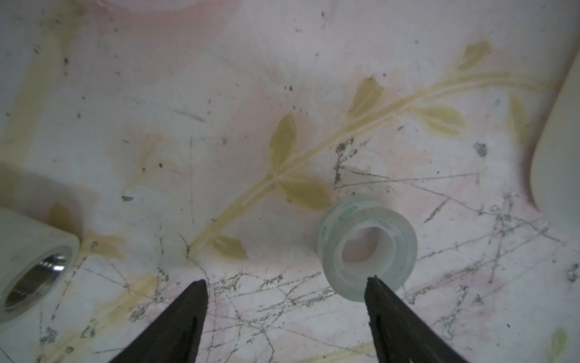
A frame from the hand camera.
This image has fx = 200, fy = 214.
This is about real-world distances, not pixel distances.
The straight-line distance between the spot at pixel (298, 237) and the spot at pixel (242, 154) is 51 millimetres.
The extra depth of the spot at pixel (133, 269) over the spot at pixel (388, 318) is 28 millimetres.
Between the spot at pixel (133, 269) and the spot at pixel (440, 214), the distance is 169 millimetres.
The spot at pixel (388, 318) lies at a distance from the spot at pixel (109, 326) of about 142 millimetres.
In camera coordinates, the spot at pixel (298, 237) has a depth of 110 millimetres.
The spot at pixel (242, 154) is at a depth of 100 millimetres.
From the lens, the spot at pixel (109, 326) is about 111 millimetres away.
